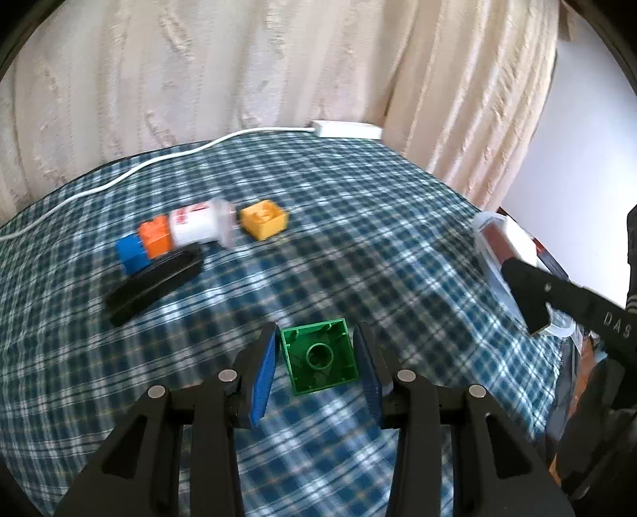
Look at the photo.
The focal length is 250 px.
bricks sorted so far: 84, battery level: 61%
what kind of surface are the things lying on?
a plaid cloth
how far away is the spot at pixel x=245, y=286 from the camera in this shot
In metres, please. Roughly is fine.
0.19 m
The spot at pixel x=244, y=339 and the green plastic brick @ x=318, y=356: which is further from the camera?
the spot at pixel x=244, y=339
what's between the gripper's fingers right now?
there's a green plastic toy brick between the fingers.
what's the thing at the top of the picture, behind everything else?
it's a pale, cream-coloured curtain.
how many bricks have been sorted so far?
84 bricks have been sorted so far.
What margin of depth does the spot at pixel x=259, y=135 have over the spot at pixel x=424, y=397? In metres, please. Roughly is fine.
0.36 m
